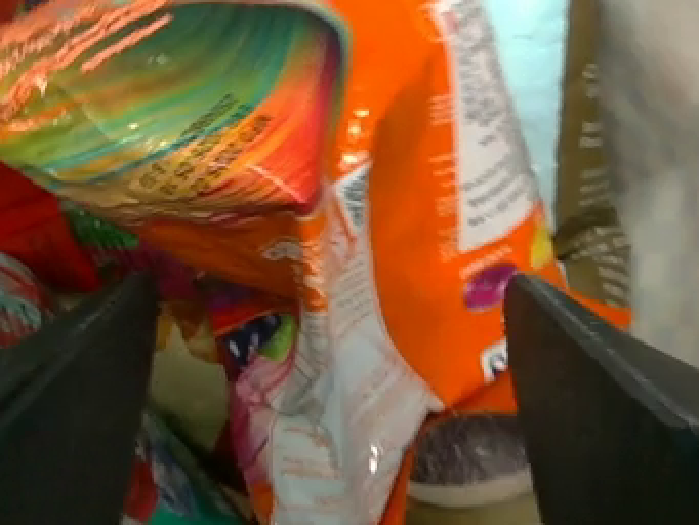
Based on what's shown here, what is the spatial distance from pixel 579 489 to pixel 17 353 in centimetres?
7.5

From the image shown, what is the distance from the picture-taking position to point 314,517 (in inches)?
5.60

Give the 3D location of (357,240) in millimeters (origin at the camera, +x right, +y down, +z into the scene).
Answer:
(1, -4, 140)

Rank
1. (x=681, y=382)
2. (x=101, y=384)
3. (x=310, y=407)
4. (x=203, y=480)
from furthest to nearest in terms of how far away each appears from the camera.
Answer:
(x=203, y=480) → (x=310, y=407) → (x=101, y=384) → (x=681, y=382)

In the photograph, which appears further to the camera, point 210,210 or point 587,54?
point 587,54

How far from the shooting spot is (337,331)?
137mm

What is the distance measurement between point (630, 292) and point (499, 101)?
102 millimetres

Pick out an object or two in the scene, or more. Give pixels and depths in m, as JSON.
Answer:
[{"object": "orange packet", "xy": [382, 124], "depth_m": 0.142}]

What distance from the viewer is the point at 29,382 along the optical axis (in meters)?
0.09

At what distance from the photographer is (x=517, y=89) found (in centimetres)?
22.7

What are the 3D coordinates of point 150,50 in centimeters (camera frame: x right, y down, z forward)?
(-3.2, -3.4, 12.7)

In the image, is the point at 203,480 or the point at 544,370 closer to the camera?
the point at 544,370

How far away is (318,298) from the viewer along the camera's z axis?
132 millimetres

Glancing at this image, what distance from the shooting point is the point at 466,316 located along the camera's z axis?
0.17m

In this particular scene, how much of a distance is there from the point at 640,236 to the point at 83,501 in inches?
7.78

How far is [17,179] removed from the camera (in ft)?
0.77

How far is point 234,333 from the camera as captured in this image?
166 millimetres

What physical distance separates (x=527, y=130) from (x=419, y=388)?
0.10 m
